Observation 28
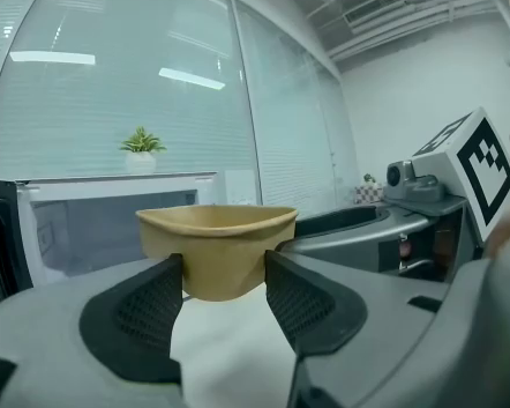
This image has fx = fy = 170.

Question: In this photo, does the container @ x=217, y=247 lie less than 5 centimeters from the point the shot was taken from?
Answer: nope

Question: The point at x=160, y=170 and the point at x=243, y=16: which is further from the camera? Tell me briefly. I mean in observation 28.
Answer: The point at x=243, y=16, by depth.

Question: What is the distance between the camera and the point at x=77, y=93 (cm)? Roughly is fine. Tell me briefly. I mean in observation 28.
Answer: Approximately 29 centimeters.

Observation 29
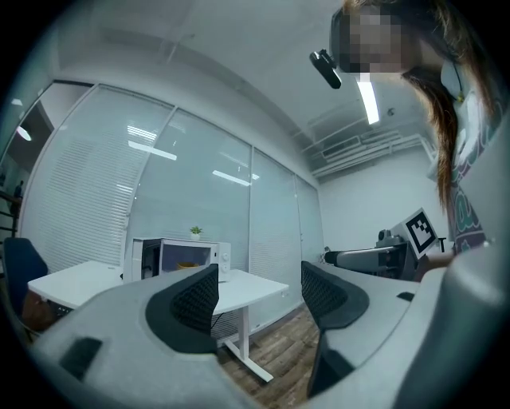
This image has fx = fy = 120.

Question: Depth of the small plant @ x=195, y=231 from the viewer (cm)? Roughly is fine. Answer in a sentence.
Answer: It's about 69 centimeters away.

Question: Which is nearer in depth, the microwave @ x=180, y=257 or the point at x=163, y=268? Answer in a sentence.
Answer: The point at x=163, y=268 is closer.

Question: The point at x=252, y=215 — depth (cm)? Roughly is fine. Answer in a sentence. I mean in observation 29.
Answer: The point at x=252, y=215 sits about 136 centimeters away.

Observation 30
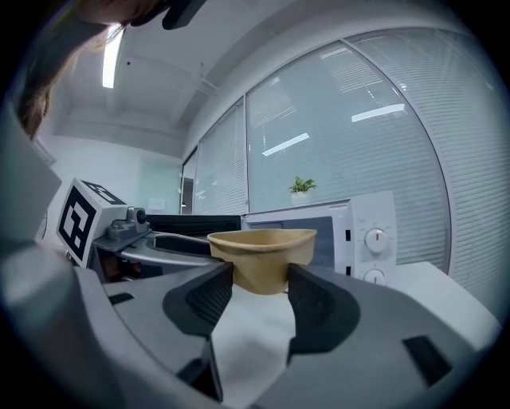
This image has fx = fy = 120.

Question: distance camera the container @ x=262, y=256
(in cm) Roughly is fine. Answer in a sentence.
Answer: I'd estimate 10 centimeters.

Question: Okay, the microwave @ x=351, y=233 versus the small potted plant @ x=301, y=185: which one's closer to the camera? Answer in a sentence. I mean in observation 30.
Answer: That's the microwave.

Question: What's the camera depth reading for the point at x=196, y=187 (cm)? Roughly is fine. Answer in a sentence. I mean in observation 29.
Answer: I'd estimate 101 centimeters.

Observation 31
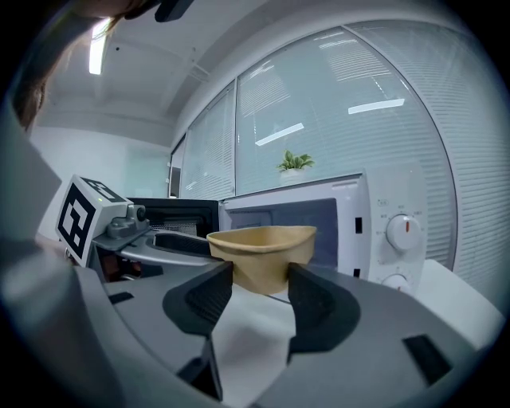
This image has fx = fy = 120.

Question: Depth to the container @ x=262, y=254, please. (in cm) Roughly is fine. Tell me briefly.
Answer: Approximately 9 centimeters.

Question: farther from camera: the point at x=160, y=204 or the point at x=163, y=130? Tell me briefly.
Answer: Farther: the point at x=163, y=130

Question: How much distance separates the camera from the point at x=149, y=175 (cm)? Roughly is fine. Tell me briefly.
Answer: Estimated at 176 centimeters.

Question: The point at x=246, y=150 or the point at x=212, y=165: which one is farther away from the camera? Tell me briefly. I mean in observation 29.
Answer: the point at x=246, y=150

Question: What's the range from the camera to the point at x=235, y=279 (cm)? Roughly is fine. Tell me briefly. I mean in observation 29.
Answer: About 74 centimeters.

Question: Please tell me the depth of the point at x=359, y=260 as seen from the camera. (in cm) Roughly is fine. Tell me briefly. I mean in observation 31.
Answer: Looks like 14 centimeters.

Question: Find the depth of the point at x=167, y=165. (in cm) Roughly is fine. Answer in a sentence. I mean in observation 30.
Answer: I'd estimate 210 centimeters.

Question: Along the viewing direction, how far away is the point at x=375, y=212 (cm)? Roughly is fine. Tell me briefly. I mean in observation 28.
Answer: Maybe 15 centimeters.

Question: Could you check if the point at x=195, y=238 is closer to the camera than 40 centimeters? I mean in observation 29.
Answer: nope

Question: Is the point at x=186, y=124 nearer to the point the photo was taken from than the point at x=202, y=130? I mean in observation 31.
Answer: nope

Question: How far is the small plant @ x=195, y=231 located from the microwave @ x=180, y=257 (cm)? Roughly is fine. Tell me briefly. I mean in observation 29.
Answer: Straight line: 31 centimeters.

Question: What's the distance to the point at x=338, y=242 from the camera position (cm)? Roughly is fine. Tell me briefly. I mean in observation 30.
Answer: Close to 22 centimeters.

